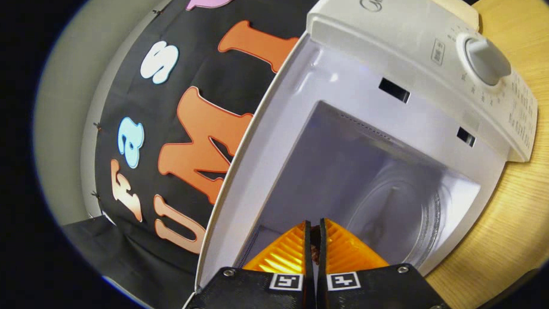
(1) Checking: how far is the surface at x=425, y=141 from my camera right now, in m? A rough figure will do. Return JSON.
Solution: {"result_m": 0.10}
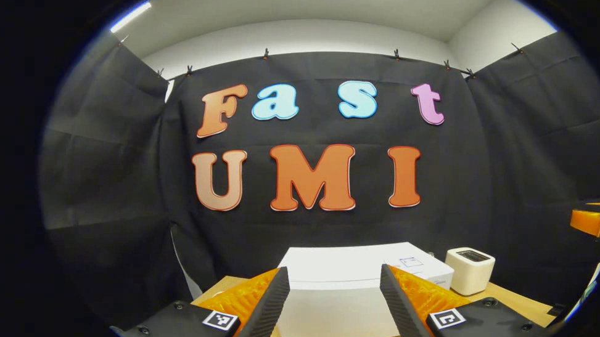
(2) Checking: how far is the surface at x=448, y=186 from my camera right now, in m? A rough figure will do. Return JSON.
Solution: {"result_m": 0.76}
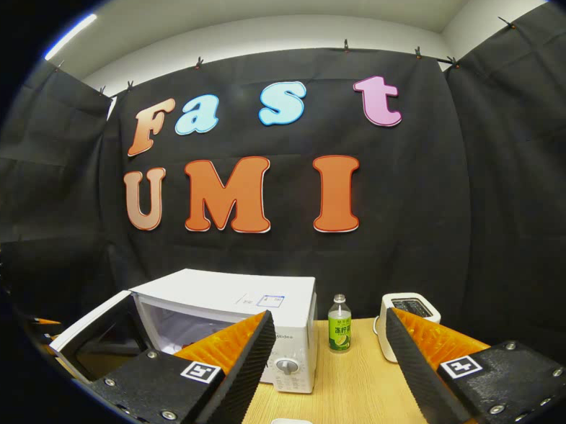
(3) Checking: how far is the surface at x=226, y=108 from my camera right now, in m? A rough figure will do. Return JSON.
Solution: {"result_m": 0.93}
